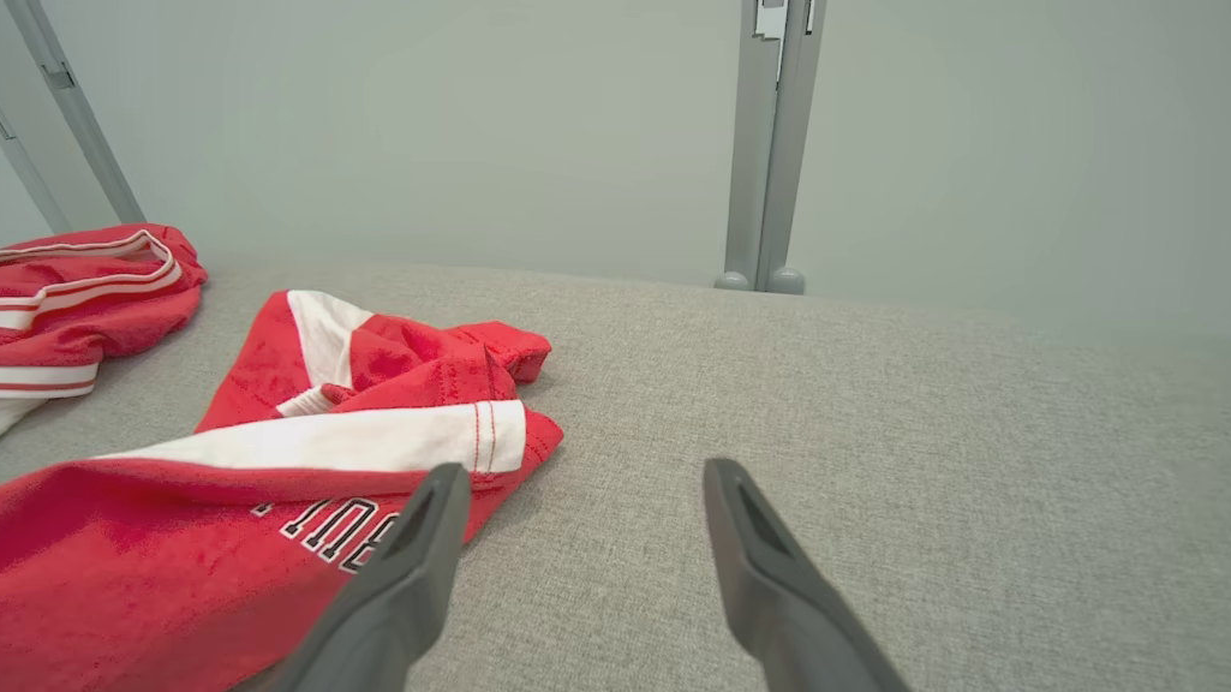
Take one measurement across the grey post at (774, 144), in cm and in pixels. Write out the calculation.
Actual span ≈ 6.8 cm
Endpoints: (732, 141), (804, 147)
Span in pixels = √((804 − 732)² + (147 − 141)²) = 72 px
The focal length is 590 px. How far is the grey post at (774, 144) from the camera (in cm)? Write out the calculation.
Depth = focal length × actual span / span in pixels = 590 × 6.8 / 72 = 55.7 cm
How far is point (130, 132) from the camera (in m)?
0.823
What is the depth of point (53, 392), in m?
0.300
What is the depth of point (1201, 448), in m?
0.225
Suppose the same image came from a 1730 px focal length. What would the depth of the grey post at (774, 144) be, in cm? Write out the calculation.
Depth = focal length × actual span / span in pixels = 1730 × 6.8 / 72 = 163.4 cm
